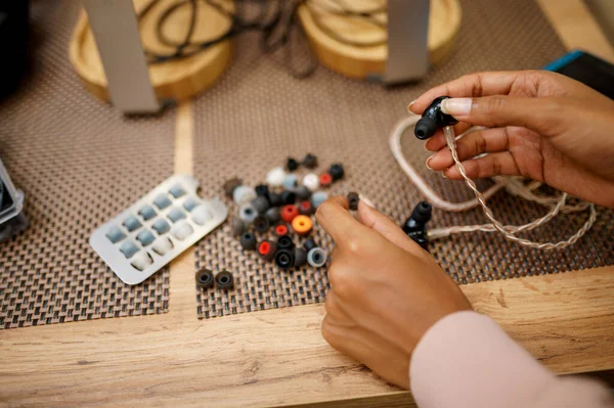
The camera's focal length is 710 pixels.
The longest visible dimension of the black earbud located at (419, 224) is 3 cm.
